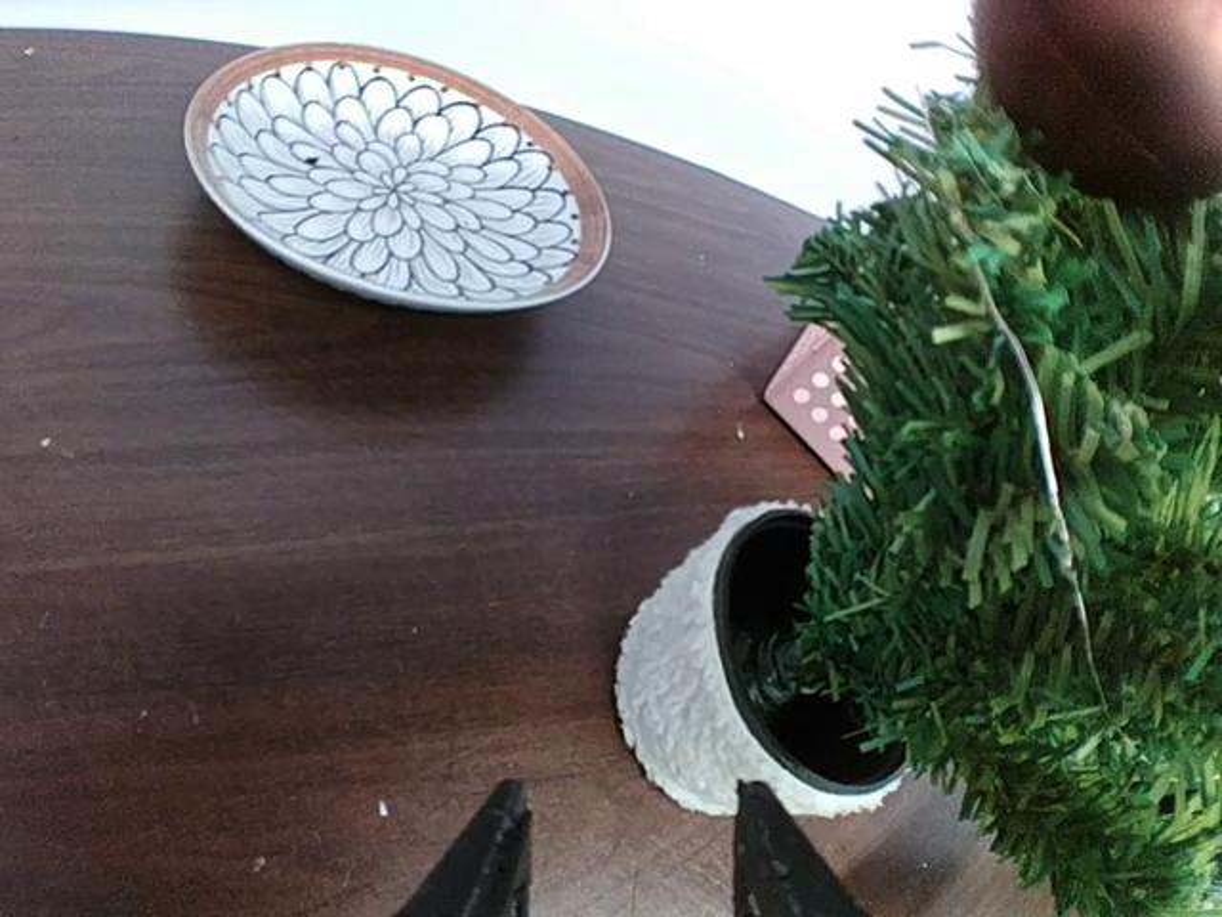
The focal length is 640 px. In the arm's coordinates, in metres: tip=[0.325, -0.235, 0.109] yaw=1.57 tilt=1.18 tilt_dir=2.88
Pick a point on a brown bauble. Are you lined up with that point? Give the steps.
Brown bauble: at (1110, 85)
Spot straight below the gripper: (451, 845)
Offset right in the picture ~ -0.004 m
Offset up in the picture ~ 0.050 m
Picture right, in the arm's axes = (cos(yaw), sin(yaw)) = (cos(1.57), sin(1.57)) = (0.001, 1.000)
Picture up, in the arm's axes = (-sin(yaw), cos(yaw)) = (-1.000, 0.001)
Move = offset right * picture right + offset up * picture up = -0.004 * (0.001, 1.000) + 0.050 * (-1.000, 0.001) = (-0.050, -0.004) m
Target = tip + move = (0.325, -0.235) + (-0.050, -0.004) = (0.275, -0.239) m
Length of the move = sqrt((-0.050)**2 + (-0.004)**2) = 0.050 m
Lined up (within 0.02 m)? 0.050 >= 0.02, so no
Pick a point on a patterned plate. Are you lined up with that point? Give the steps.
Patterned plate: at (379, 170)
Spot straight below the gripper: (451, 845)
Offset right in the picture ~ -0.099 m
Offset up in the picture ~ 0.268 m
Picture right, in the arm's axes = (cos(yaw), sin(yaw)) = (cos(1.57), sin(1.57)) = (0.001, 1.000)
Picture up, in the arm's axes = (-sin(yaw), cos(yaw)) = (-1.000, 0.001)
Move = offset right * picture right + offset up * picture up = -0.099 * (0.001, 1.000) + 0.268 * (-1.000, 0.001) = (-0.268, -0.099) m
Target = tip + move = (0.325, -0.235) + (-0.268, -0.099) = (0.057, -0.334) m
Length of the move = sqrt((-0.268)**2 + (-0.099)**2) = 0.286 m
Lined up (within 0.02 m)? 0.286 >= 0.02, so no
